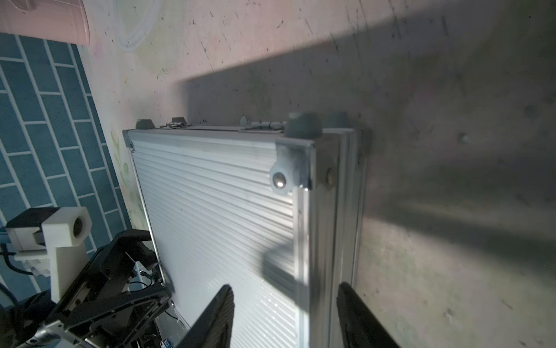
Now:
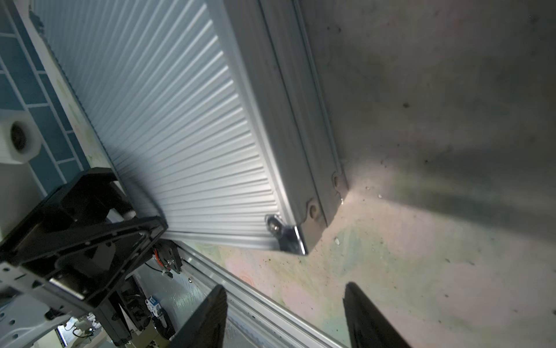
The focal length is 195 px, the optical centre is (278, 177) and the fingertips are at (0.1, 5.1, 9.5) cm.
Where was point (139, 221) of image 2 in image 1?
[151, 292]
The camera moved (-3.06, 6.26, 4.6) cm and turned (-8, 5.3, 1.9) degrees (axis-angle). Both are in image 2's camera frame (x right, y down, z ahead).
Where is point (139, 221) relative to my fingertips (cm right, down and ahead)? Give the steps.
In image 1: (151, 292)
Lens distortion: small, but non-square pixels can throw off triangulation
Estimated depth ≈ 15.9 cm
Right of the camera ≈ -11.3 cm
Down from the camera ≈ 3.4 cm
Offset = (right, down, depth) - fingertips = (-11.3, 3.4, 15.9) - (0.1, 5.1, 9.5) = (-11.4, -1.7, 6.4) cm
Between the fingers? no
